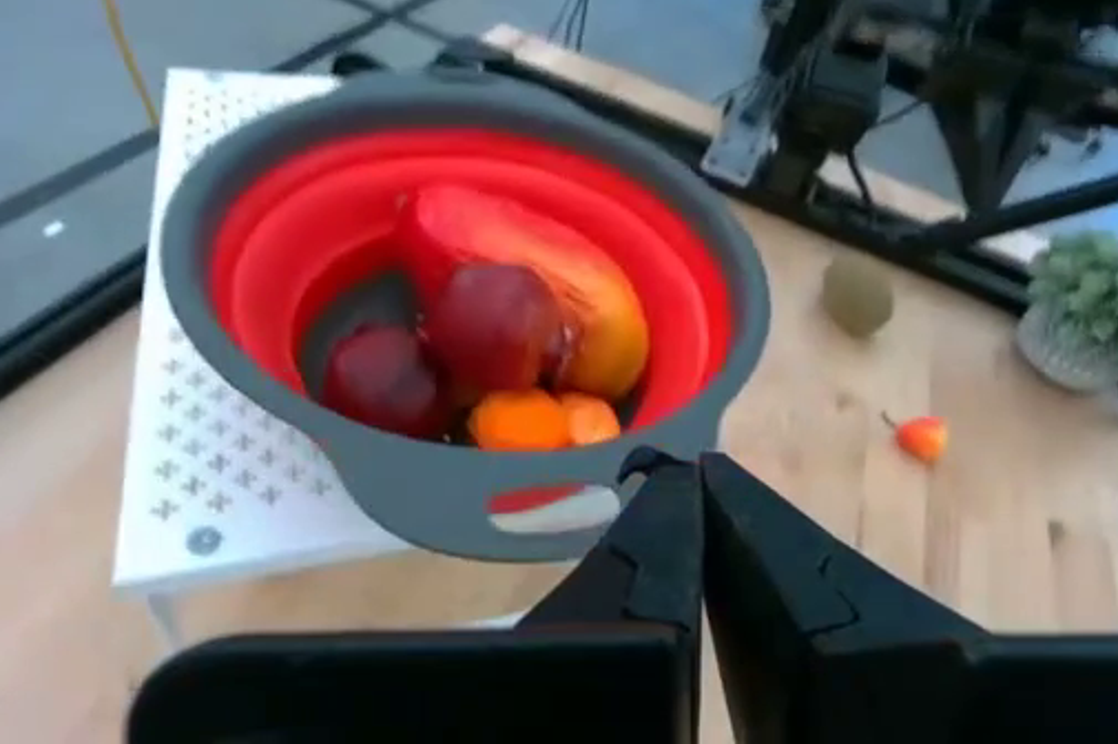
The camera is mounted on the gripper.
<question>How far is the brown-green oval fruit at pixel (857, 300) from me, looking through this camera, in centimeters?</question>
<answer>60.3 cm</answer>
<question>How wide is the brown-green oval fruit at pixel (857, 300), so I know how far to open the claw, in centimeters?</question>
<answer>5.8 cm</answer>
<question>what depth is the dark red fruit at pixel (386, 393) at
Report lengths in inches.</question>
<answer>9.3 in</answer>
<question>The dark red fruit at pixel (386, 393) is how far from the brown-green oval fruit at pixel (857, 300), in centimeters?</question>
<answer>46.2 cm</answer>
